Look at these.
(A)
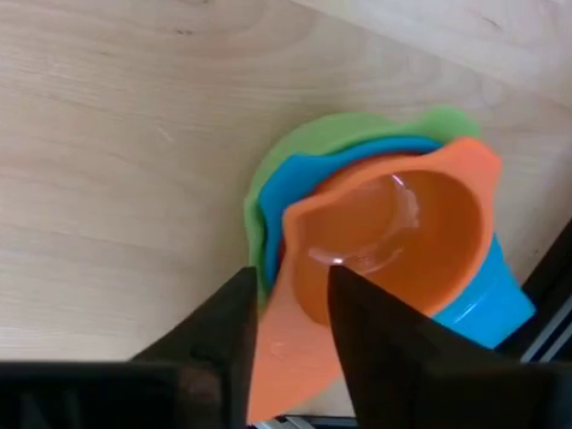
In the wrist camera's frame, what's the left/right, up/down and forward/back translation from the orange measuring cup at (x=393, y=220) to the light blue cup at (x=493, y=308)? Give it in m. 0.030 right, 0.028 down and 0.007 back
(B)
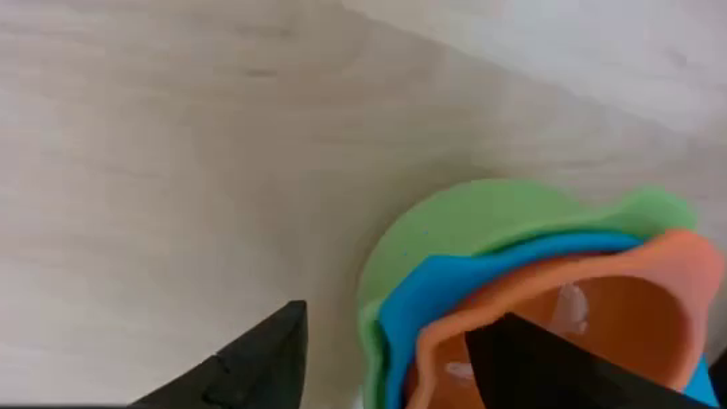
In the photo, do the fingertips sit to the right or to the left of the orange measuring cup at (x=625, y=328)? left
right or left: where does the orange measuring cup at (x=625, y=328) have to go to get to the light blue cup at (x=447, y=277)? left
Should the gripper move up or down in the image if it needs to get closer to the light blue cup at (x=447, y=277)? up
